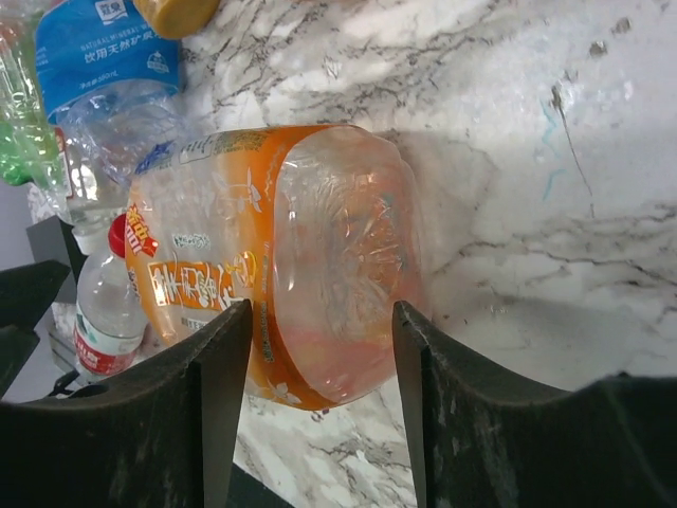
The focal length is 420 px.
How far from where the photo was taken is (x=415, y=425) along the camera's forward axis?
10.2cm

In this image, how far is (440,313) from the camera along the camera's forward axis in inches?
6.97

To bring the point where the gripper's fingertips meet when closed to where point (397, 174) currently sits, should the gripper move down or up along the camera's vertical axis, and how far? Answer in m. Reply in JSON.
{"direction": "up", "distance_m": 0.049}

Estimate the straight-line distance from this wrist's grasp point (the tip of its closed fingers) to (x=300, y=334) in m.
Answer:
0.020

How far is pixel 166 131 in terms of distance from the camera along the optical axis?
251 mm

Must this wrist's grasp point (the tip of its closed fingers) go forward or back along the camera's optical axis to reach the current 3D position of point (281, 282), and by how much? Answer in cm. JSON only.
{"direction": "back", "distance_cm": 2.2}

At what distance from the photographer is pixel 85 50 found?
24.8 centimetres

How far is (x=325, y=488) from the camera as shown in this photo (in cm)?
25.9

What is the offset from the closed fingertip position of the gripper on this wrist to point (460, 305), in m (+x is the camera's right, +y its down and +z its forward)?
(0.055, 0.000, 0.021)

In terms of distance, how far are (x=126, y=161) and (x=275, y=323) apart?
0.162m

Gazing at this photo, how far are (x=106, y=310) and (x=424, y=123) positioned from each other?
0.292m

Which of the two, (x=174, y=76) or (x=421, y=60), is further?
(x=174, y=76)

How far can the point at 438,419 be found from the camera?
0.254 feet

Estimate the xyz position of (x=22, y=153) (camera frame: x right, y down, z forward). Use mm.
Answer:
(-269, -87, 344)

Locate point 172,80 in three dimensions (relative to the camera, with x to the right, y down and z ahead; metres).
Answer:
(-0.104, -0.108, 0.252)

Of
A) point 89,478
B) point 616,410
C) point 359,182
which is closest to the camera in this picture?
point 616,410

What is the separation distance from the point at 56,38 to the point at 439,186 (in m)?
0.249

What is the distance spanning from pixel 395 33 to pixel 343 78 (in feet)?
0.101

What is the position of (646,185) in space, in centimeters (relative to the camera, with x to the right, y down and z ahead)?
(9.0, -2.1, 12.1)

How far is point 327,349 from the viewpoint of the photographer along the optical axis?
0.136 m

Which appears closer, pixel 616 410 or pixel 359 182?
pixel 616 410

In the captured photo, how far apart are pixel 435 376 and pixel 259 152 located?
8.4 centimetres

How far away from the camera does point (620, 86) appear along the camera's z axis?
0.395 ft

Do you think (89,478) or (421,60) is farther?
(421,60)

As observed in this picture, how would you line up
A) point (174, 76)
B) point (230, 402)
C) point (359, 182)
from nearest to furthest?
point (230, 402), point (359, 182), point (174, 76)

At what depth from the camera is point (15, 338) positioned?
6.62 inches

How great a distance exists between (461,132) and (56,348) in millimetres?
755
